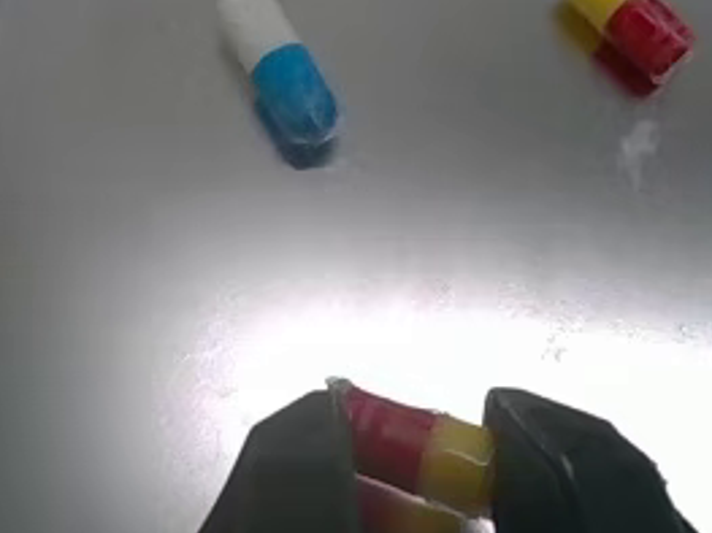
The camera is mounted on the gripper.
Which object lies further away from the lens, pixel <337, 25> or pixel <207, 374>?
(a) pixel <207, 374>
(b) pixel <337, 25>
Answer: b
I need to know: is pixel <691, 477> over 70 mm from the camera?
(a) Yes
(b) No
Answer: a
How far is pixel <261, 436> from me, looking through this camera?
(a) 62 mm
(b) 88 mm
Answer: b
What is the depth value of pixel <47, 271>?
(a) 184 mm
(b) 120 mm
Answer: b
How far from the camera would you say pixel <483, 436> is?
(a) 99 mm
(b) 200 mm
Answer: a
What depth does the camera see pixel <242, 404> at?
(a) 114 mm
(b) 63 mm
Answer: a
